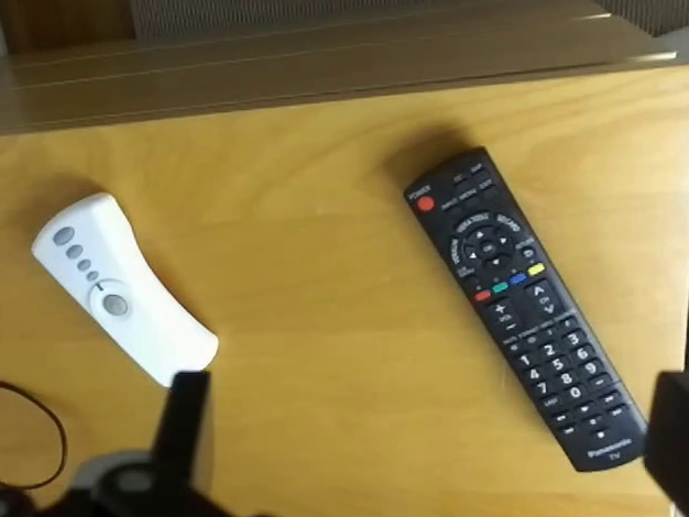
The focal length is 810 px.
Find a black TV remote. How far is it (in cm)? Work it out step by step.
Pixel: (459, 198)
Edges: (493, 338), (567, 293)
Span in pixels = √((567 - 493)² + (338 - 293)²) = 87 px
True span ≈ 4.8 cm
Depth = focal length × true span / span in pixels = 810 × 4.8 / 87 = 44.7 cm
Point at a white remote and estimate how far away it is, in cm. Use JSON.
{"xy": [87, 253], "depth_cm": 48.9}
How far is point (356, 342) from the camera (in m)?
0.510
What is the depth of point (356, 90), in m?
0.465
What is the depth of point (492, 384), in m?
0.502
